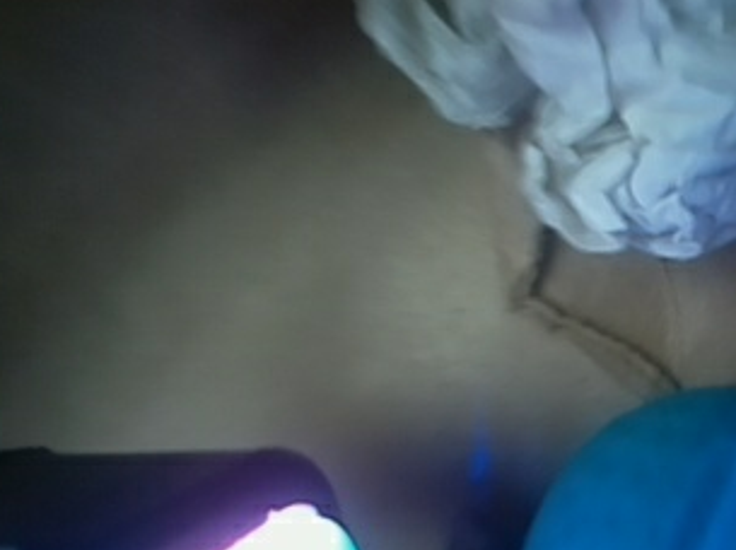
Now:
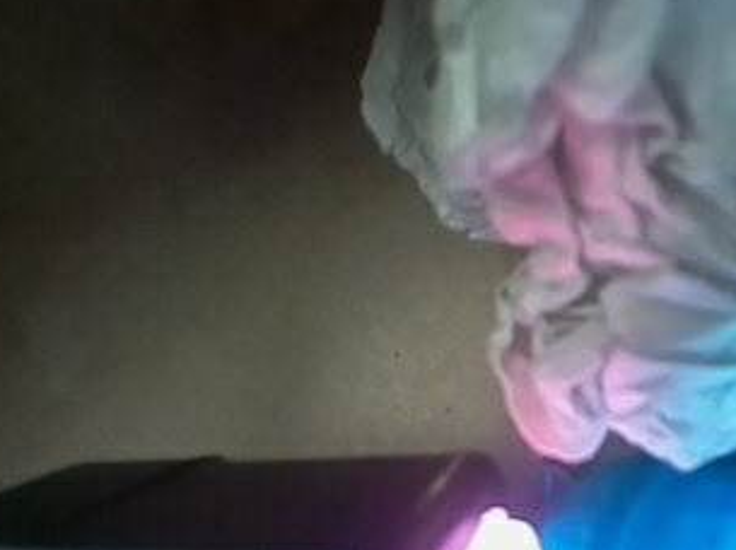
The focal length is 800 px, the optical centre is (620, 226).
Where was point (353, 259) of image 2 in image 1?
[357, 188]
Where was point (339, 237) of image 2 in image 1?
[342, 173]
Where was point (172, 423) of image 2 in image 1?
[243, 342]
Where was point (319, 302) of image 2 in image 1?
[338, 227]
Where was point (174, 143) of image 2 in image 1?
[197, 122]
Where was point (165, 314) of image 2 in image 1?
[219, 259]
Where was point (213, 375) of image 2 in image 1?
[267, 299]
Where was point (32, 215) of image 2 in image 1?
[98, 201]
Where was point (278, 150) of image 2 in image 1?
[280, 113]
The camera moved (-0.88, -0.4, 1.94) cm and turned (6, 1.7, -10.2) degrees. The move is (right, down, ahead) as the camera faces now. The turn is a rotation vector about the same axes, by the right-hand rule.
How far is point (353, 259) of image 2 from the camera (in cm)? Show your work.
In image 1: (357, 188)
Lens distortion: small
Without the rotation = (357, 188) rotated by (-6, -1.7, 10.2) degrees = (335, 223)
Parallax in y = 223 - 259 = -36 px
Pixels from centre = 223 - 226 = -3 px
Depth = (focal length · move down - pixels from centre · move ahead) / parallax = (800 · (-0.4) - (-3) · 1.94) / (-36) = (-320 - (-5.82)) / (-36) = -314.18 / (-36) = 8.7 cm
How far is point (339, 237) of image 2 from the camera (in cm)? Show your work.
In image 1: (342, 173)
Lens distortion: small
Without the rotation = (342, 173) rotated by (-6, -1.7, 10.2) degrees = (323, 206)
Parallax in y = 206 - 237 = -31 px
Pixels from centre = 206 - 226 = -20 px
Depth = (focal length · move down - pixels from centre · move ahead) / parallax = (800 · (-0.4) - (-20) · 1.94) / (-31) = (-320 - (-38.8)) / (-31) = -281.2 / (-31) = 9.1 cm
